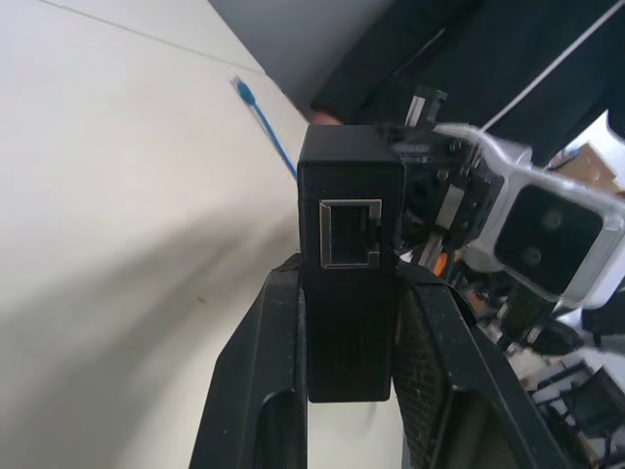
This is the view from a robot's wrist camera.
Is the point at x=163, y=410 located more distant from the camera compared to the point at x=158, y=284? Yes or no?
No

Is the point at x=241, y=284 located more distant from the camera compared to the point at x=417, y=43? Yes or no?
No

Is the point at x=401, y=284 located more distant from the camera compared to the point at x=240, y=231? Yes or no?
No

